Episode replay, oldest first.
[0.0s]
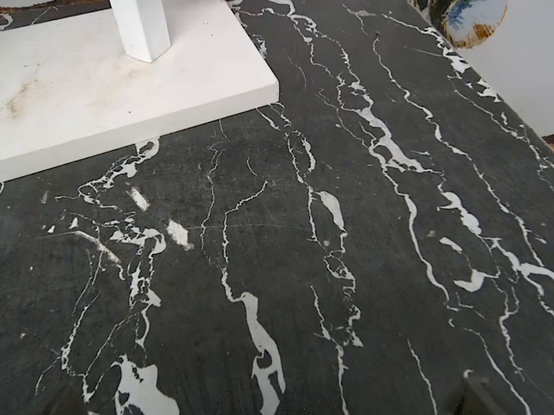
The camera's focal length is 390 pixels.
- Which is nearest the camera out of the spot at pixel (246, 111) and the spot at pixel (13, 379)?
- The spot at pixel (13, 379).
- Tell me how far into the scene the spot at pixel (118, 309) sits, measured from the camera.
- 18.9 centimetres.
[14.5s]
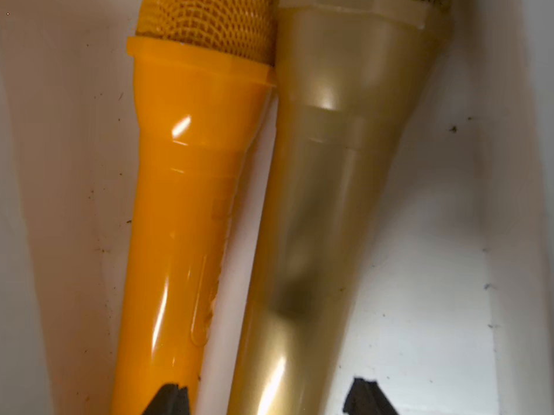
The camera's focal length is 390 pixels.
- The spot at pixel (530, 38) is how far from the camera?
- 6.5 centimetres.
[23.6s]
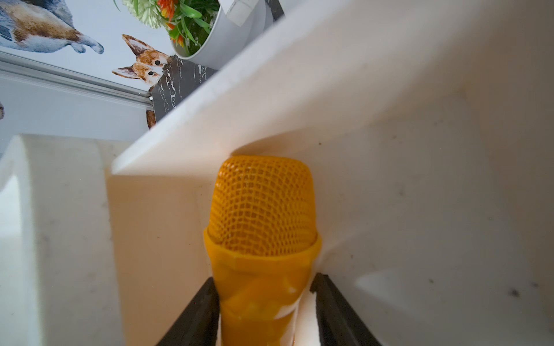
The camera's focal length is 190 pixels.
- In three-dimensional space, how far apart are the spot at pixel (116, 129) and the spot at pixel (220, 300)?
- 65.6 centimetres.
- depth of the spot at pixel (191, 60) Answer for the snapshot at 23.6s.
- 25.4 centimetres.
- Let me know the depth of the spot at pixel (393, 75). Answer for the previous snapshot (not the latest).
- 10.0 centimetres.
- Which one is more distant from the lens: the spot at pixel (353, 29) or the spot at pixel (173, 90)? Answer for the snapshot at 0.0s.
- The spot at pixel (353, 29).
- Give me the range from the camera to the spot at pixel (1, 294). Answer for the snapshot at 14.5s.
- 9.9 centimetres.
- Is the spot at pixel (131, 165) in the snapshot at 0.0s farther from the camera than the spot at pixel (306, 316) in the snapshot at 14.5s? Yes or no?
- Yes.
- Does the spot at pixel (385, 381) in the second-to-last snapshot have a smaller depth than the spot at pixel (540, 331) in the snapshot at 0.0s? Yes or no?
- Yes.
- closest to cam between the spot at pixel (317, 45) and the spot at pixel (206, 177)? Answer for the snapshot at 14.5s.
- The spot at pixel (317, 45).
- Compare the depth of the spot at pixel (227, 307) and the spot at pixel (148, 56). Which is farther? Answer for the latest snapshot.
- The spot at pixel (148, 56).
